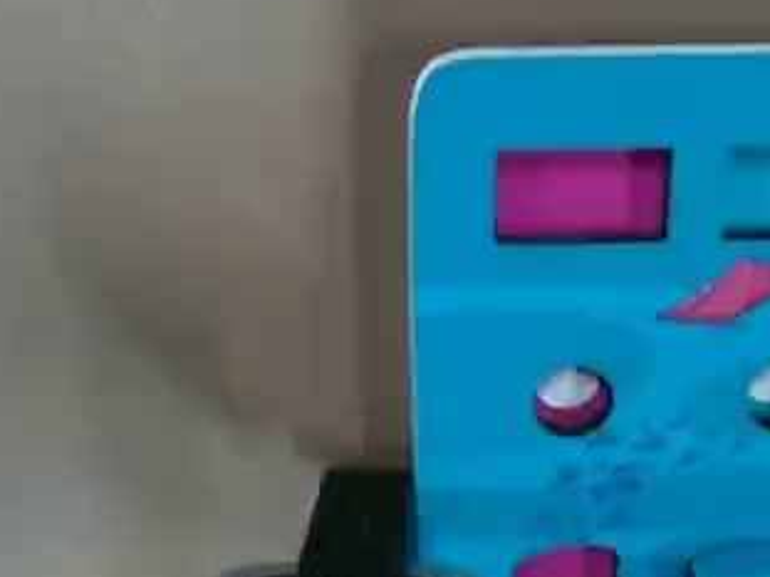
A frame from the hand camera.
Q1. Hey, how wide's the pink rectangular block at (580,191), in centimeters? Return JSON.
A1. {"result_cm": 1.3}

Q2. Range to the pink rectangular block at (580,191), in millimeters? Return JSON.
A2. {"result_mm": 139}

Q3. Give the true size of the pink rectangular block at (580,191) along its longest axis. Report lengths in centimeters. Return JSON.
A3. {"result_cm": 2.5}

